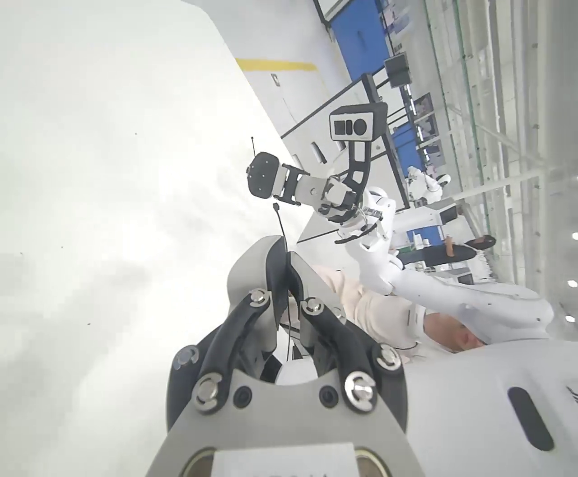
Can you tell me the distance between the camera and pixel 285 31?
2.156 metres

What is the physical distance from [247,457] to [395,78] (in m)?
3.302

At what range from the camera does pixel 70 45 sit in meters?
0.261

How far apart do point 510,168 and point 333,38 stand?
11.962ft

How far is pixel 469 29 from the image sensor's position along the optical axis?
271.7 centimetres

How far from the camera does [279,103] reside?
5.912 feet

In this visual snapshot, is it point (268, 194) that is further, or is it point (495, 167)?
point (495, 167)

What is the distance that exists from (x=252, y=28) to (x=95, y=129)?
87.93 inches

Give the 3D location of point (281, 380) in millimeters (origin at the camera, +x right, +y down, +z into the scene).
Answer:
(-5, 316, 502)

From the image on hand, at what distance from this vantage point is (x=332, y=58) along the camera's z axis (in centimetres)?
316.1

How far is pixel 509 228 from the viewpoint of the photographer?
145.29 inches

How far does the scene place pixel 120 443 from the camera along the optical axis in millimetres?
220

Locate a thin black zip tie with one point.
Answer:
(279,221)

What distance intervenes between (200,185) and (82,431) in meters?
0.367

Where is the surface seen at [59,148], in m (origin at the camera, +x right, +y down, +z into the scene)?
(-0.271, -0.125, 0.238)

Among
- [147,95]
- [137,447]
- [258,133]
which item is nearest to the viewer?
[137,447]

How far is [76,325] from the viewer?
0.219m
